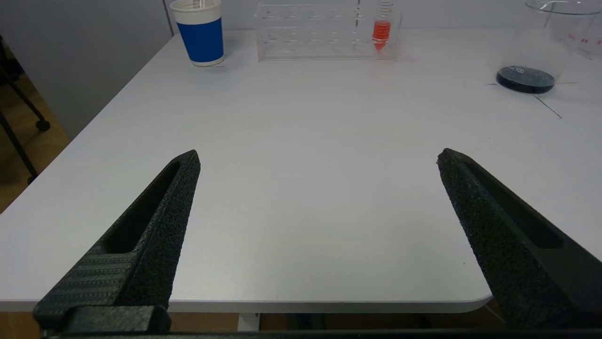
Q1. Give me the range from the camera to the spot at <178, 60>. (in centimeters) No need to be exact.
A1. Roughly 53 centimeters from the viewpoint.

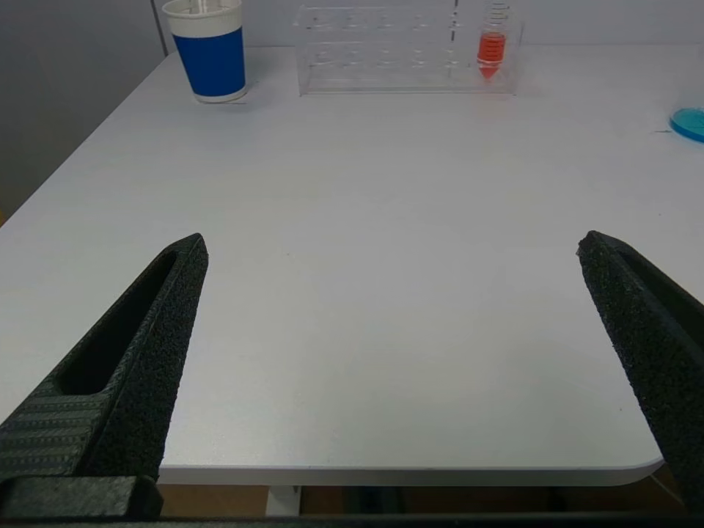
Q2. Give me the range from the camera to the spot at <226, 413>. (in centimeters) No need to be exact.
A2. Roughly 23 centimeters from the viewpoint.

